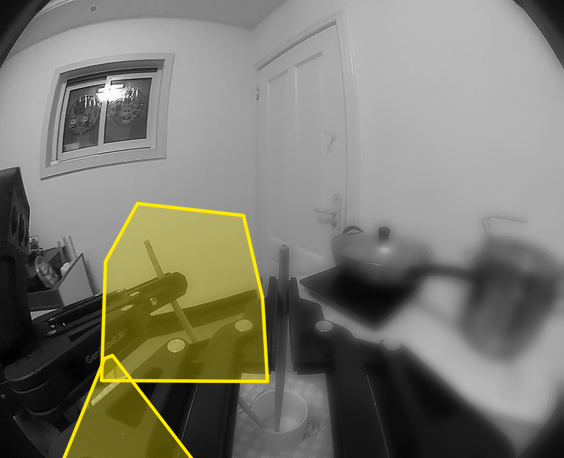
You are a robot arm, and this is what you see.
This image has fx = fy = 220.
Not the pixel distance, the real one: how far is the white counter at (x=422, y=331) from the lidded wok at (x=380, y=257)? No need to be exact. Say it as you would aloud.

twenty-three centimetres

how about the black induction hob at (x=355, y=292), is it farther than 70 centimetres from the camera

no

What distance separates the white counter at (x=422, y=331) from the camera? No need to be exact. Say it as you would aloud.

forty centimetres

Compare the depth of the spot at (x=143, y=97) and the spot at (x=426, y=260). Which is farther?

the spot at (x=143, y=97)

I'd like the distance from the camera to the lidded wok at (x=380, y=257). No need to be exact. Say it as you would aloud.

fifty-three centimetres

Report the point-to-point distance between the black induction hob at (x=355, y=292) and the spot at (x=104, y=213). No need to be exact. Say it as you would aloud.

one hundred fifty-two centimetres

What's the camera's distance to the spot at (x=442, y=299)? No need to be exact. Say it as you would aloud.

fifty centimetres

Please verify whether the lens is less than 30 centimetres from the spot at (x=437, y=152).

no

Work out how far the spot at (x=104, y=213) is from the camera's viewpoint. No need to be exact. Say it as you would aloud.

one hundred eleven centimetres

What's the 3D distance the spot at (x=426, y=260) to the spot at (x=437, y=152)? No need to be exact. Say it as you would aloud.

forty-one centimetres

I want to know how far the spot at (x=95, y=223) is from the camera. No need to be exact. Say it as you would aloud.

one hundred eight centimetres

